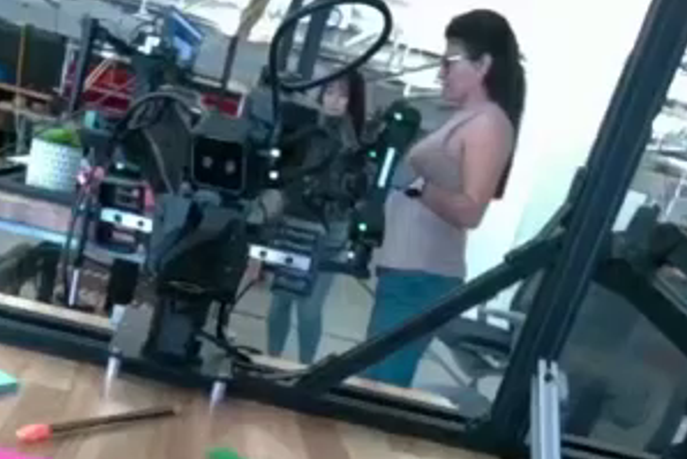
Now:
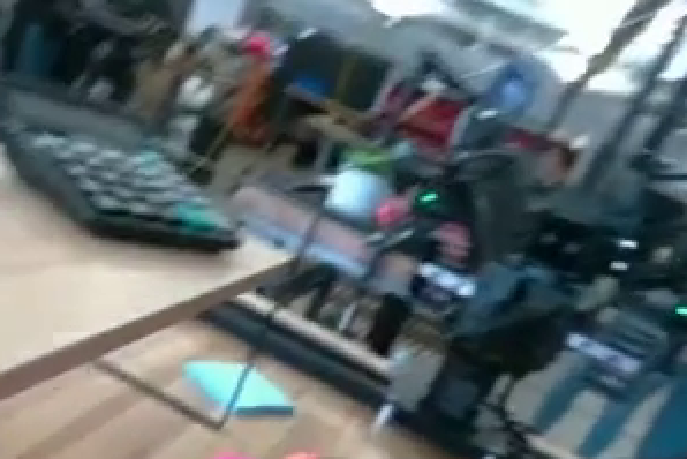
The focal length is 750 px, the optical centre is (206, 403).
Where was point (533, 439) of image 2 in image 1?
[257, 357]
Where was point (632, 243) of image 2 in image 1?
[277, 151]
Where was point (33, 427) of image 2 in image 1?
out of view
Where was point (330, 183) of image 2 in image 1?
[25, 162]
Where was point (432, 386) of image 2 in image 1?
[150, 330]
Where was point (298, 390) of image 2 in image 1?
[20, 366]
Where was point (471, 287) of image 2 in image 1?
[150, 222]
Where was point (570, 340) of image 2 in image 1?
[251, 252]
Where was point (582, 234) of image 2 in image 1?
[235, 152]
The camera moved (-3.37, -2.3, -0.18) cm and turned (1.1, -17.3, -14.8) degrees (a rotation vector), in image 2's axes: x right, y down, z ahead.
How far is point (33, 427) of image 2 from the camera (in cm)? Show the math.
Same point in image 1: out of view, so can't triangulate
Estimated depth ≈ 48.2 cm
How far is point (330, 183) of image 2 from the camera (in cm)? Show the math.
Same point in image 1: (25, 162)
Lens distortion: small
Corrected for the turn = (25, 162) rotated by (-1.1, 17.3, 14.8) degrees = (317, 172)
Disparity in x = 317 − 330 = -13 px
Pixels from centre = 317 − 206 = 111 px
Depth = (focal length × move right − pixels from centre × move ahead) ÷ disparity = (750 × (-3.37) − 111 × (-0.18)) ÷ (-13) = (-2527.5 − (-19.98)) ÷ (-13) = -2507.52 ÷ (-13) = 192.9 cm
